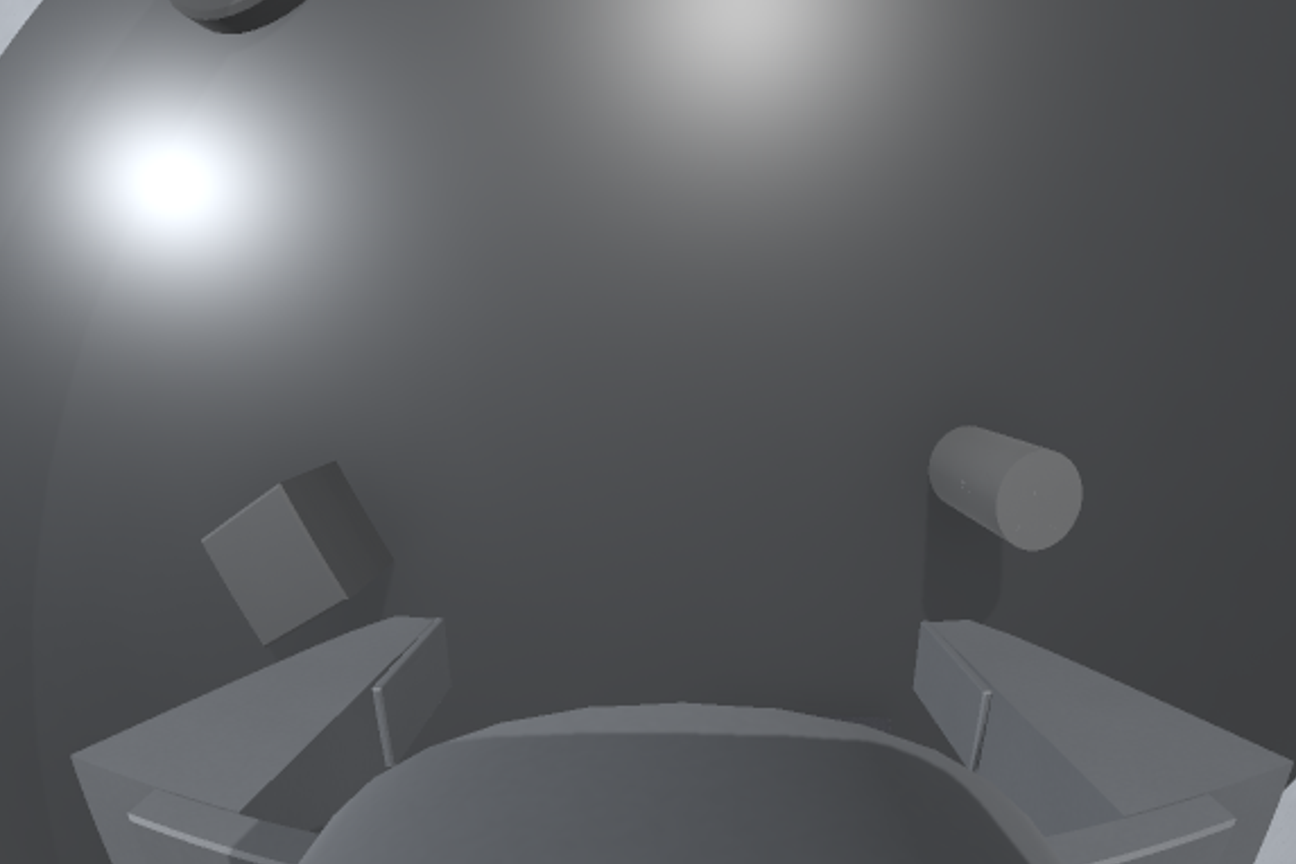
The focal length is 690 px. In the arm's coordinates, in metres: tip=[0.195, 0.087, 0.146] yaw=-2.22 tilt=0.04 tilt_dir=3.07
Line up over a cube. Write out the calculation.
Cube: pixel (297, 553)
Spot straight below the gripper: (675, 495)
Gap right in the picture ≈ -0.121 m
Gap up in the picture ≈ -0.011 m
Picture right, in the arm's axes = (cos(yaw), sin(yaw)) = (cos(-2.22), sin(-2.22)) = (-0.605, -0.797)
Picture up, in the arm's axes = (-sin(yaw), cos(yaw)) = (0.797, -0.605)
Move = gap right * picture right + gap up * picture up = -0.121 * (-0.605, -0.797) + (-0.011) * (0.797, -0.605) = (0.064, 0.103) m
Target = tip + move = (0.195, 0.087) + (0.064, 0.103) = (0.259, 0.190) m
Length of the move = sqrt(0.064^2 + 0.103^2) = 0.121 m
Lined up before moving (within 0.02 m)? 0.121 >= 0.02, so no
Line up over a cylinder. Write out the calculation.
Cylinder: pixel (1007, 485)
Spot straight below the gripper: (675, 495)
Gap right in the picture ≈ 0.095 m
Gap up in the picture ≈ 0.014 m
Picture right, in the arm's axes = (cos(yaw), sin(yaw)) = (cos(-2.22), sin(-2.22)) = (-0.605, -0.797)
Picture up, in the arm's axes = (-sin(yaw), cos(yaw)) = (0.797, -0.605)
Move = gap right * picture right + gap up * picture up = 0.095 * (-0.605, -0.797) + 0.014 * (0.797, -0.605) = (-0.046, -0.084) m
Target = tip + move = (0.195, 0.087) + (-0.046, -0.084) = (0.149, 0.003) m
Length of the move = sqrt((-0.046)^2 + (-0.084)^2) = 0.096 m
Lined up before moving (within 0.02 m)? 0.096 >= 0.02, so no
